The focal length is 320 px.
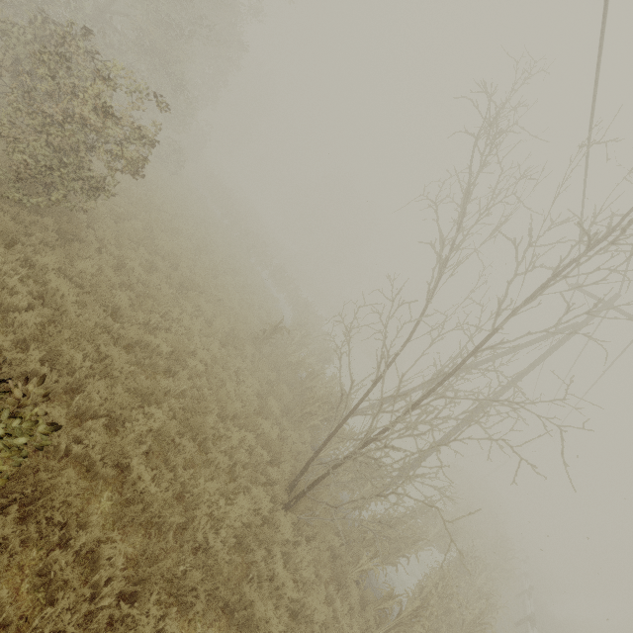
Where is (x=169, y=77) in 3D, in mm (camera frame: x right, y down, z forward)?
(-7476, -12158, 16109)

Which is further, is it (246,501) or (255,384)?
(255,384)

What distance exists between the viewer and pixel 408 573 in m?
11.6

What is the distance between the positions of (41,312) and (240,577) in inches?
241

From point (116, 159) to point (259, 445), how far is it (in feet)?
28.2

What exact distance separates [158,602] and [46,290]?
5.91 meters

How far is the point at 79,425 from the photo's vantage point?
5336 mm

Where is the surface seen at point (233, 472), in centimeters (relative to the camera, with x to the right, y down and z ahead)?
(-193, 365, 741)

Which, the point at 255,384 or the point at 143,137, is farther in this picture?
the point at 255,384

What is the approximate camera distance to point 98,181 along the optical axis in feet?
25.9

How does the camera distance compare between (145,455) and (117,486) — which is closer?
(117,486)

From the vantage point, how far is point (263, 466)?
8.31 metres

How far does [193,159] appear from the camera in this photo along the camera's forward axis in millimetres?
33438

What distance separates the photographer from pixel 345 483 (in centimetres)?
779

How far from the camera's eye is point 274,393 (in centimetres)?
1148

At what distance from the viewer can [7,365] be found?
476 centimetres

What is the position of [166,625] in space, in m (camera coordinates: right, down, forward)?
(-1.98, 4.09, 4.19)

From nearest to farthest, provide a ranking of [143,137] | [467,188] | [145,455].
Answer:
[145,455], [143,137], [467,188]

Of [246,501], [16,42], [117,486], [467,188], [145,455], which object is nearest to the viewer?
[117,486]

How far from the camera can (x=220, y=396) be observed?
855cm
